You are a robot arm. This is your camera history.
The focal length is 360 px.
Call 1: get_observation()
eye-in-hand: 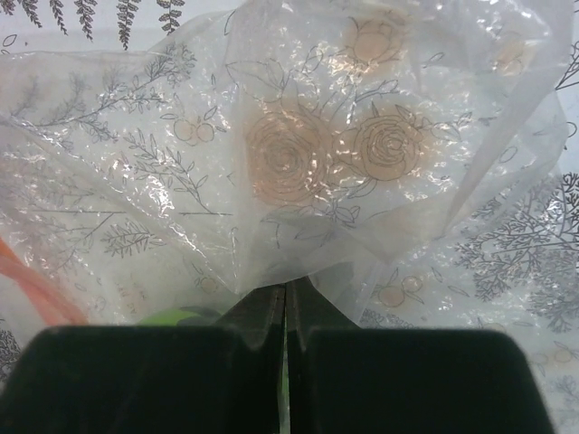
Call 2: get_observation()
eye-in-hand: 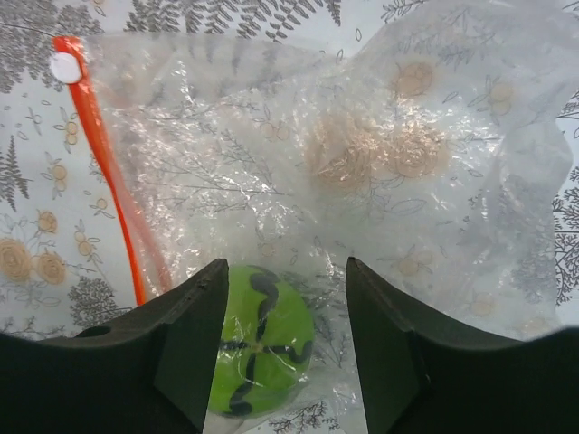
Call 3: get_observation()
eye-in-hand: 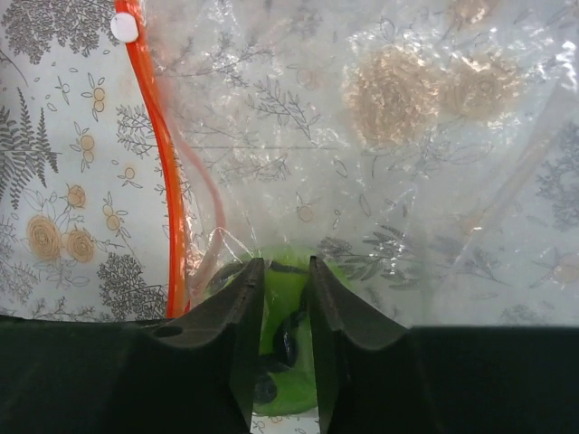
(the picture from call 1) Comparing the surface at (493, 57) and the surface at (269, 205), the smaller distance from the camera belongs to the surface at (493, 57).
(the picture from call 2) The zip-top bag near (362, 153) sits twenty-one centimetres from the camera.
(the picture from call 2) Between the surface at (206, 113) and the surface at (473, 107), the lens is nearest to the surface at (473, 107).
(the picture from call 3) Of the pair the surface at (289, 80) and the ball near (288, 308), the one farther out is the surface at (289, 80).
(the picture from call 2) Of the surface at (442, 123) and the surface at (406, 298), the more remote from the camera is the surface at (442, 123).
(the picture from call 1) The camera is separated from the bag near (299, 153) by fifteen centimetres.
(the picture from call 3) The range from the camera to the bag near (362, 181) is twenty centimetres.
